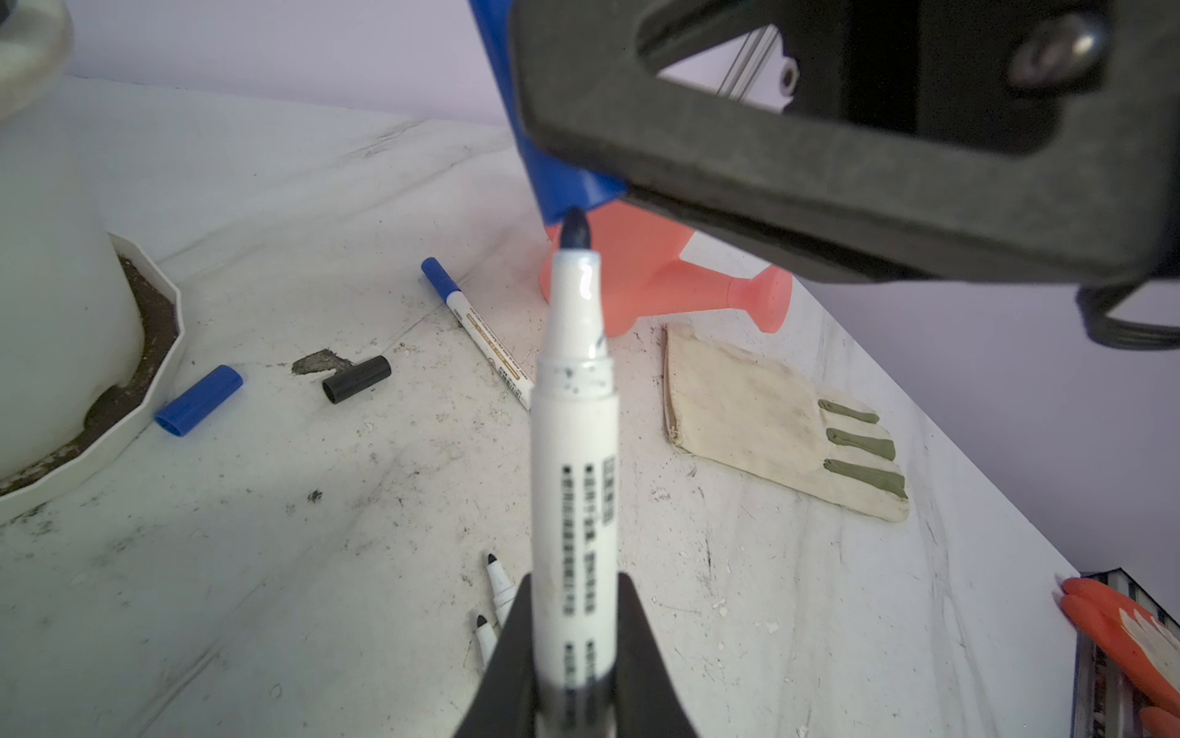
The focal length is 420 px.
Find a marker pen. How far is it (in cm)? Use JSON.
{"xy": [587, 659], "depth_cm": 5.6}
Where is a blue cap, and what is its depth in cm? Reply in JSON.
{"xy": [186, 411], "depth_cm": 19.2}
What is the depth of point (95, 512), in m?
0.169
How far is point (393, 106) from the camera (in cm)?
41.6
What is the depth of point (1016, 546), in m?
0.406
